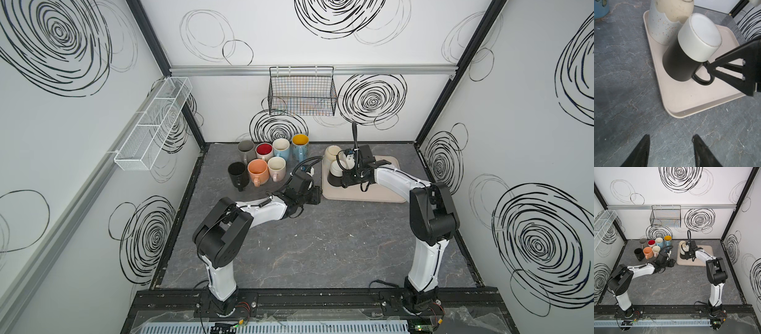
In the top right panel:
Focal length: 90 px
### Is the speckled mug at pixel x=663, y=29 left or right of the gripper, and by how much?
left 1.6 cm

